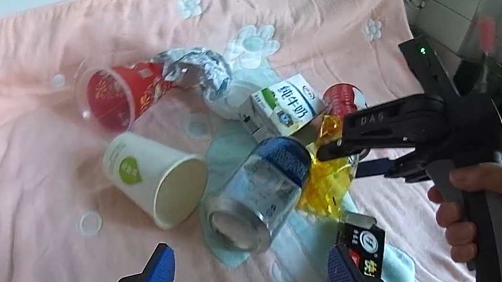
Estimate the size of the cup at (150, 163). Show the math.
Actual size: about 10.1 cm
Opposite edges: (120, 134), (196, 208)
Size in pixels = sqrt((196 - 120)^2 + (208 - 134)^2) = 106 px
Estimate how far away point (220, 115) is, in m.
0.386
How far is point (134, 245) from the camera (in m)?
0.242
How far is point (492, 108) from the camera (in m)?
0.139
